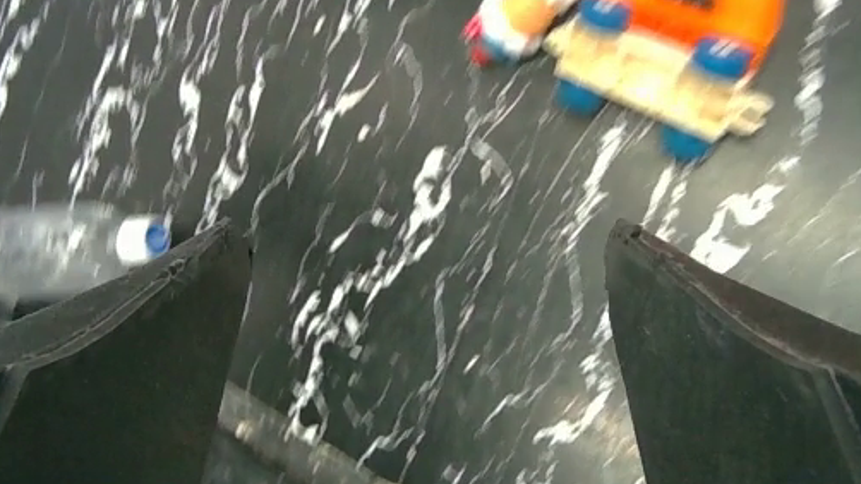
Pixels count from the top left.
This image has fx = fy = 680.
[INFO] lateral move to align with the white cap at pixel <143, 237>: Left 19.9 centimeters.
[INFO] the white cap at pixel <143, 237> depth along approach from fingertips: 17.3 centimeters.
